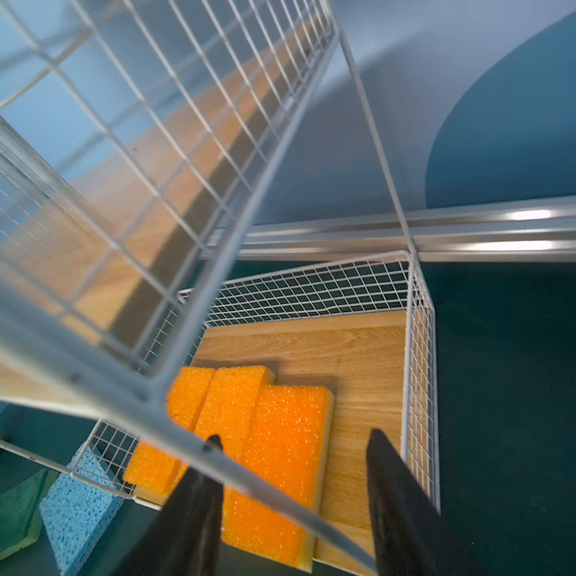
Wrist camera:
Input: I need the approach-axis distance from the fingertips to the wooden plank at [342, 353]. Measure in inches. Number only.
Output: 7.7
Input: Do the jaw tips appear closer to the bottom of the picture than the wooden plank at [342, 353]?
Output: yes
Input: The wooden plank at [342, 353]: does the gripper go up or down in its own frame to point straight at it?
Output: down
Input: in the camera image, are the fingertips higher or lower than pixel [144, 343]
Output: lower
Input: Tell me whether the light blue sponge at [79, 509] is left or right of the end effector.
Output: left
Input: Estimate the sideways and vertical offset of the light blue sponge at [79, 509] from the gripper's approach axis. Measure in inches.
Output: 9.1 to the left, 11.4 down
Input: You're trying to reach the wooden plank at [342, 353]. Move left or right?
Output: right
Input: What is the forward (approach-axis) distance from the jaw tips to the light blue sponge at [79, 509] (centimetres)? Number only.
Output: 14.5
